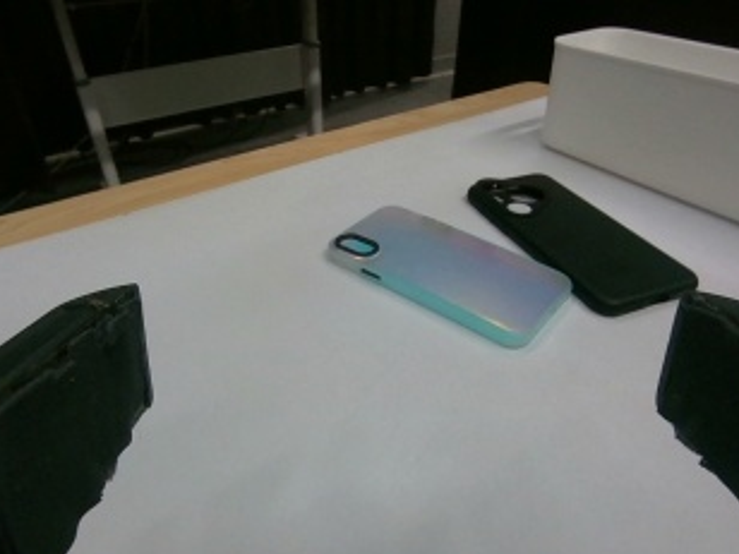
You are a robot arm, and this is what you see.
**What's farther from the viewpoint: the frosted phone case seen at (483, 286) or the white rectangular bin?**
the white rectangular bin

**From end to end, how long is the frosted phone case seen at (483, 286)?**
14.0 cm

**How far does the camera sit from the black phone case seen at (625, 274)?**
32.1 cm

